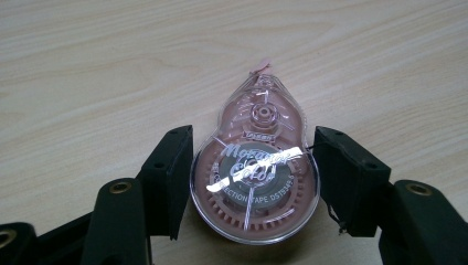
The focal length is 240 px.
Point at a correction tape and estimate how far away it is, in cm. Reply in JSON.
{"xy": [254, 178], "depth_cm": 8.1}
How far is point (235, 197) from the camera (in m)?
0.080
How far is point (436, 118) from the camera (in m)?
0.123
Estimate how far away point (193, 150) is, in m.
0.104
